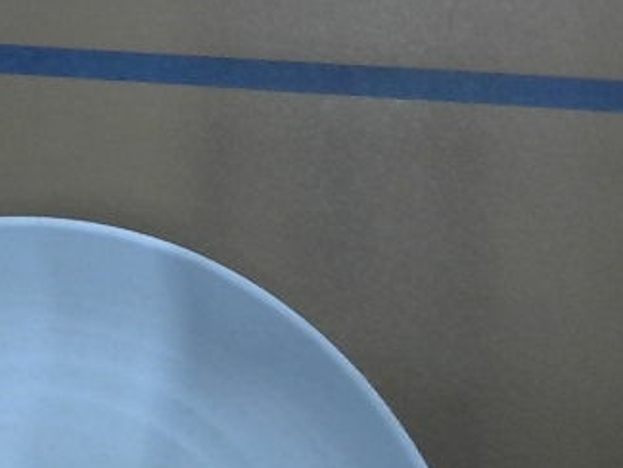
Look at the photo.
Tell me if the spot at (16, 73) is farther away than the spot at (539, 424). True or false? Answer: true
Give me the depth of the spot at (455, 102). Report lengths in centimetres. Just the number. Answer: 25.7
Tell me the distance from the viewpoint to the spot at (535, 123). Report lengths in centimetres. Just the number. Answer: 25.4
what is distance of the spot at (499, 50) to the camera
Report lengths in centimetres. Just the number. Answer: 26.2
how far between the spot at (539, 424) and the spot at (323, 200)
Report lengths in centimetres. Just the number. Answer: 8.1
